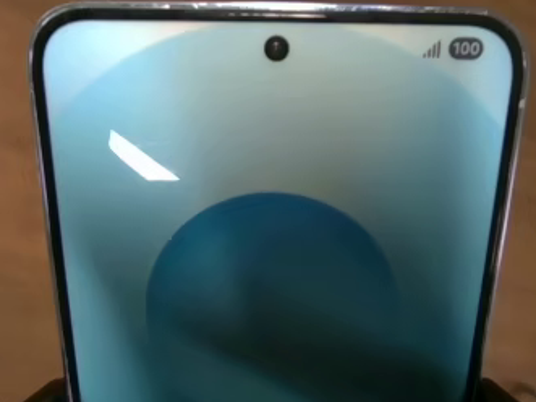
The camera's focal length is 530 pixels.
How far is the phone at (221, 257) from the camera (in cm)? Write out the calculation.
Actual size ~ 7.0 cm
Endpoints: (52, 257), (497, 257)
Size in pixels = 497 - 52 = 445 px
Depth = focal length * actual size / size in pixels = 530 * 7.0 / 445 = 8.3 cm
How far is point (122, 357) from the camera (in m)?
0.086
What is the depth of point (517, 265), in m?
0.370
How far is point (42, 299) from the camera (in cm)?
22.4
